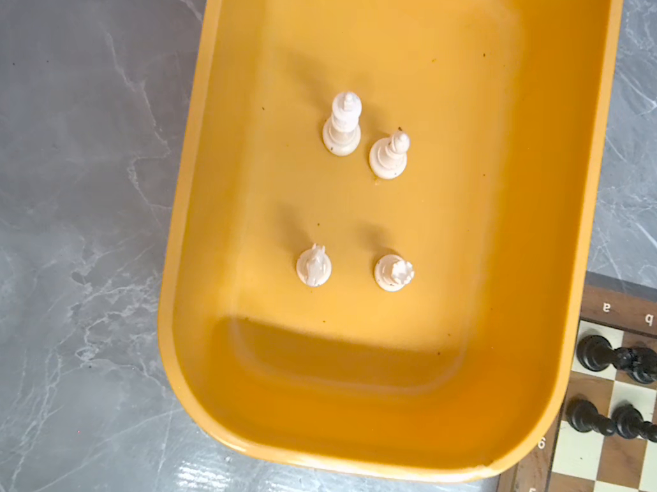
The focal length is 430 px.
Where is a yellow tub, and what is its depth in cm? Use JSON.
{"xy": [453, 11], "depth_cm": 23.8}
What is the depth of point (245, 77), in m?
0.219
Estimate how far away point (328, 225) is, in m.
0.231
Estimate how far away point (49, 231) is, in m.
0.219
